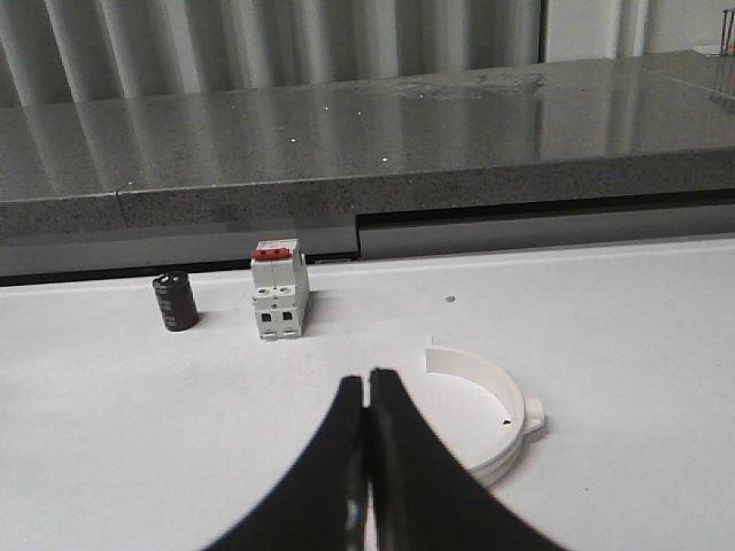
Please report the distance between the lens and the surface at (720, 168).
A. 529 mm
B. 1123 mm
A
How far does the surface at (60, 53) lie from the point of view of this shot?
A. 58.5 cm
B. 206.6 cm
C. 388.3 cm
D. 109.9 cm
D
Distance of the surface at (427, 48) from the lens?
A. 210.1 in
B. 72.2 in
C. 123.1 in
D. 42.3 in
D
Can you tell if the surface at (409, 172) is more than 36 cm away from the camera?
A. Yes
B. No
A
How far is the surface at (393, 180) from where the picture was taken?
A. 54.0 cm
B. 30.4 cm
A
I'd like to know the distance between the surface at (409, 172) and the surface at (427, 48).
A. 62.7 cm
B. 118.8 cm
A
